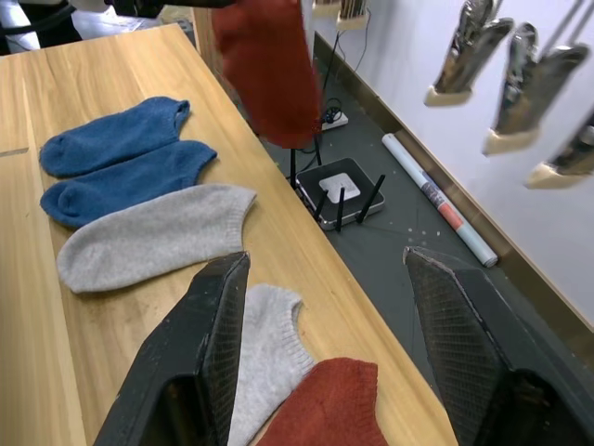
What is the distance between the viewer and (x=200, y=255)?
34.0 cm

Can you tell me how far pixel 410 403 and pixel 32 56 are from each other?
0.702 meters

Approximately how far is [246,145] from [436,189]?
968mm

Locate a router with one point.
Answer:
[339,192]

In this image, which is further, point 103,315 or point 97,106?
point 97,106

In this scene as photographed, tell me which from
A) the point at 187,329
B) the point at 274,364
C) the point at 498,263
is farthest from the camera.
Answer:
the point at 498,263

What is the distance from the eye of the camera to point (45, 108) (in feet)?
1.586

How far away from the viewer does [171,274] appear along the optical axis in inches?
13.06

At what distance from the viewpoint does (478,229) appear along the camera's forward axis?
1.145m

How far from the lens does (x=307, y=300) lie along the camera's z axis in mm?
312

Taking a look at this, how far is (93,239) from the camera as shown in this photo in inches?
13.14

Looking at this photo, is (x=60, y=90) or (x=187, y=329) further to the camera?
(x=60, y=90)

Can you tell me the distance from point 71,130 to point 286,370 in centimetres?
38.2

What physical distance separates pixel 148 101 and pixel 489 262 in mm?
1024

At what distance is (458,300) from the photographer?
71 millimetres

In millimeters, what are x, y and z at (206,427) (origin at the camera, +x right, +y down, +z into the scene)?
(-16, 36, 63)

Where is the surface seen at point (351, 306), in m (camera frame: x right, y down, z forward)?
(0.045, 0.072, 0.308)

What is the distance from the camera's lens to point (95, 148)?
0.415 meters
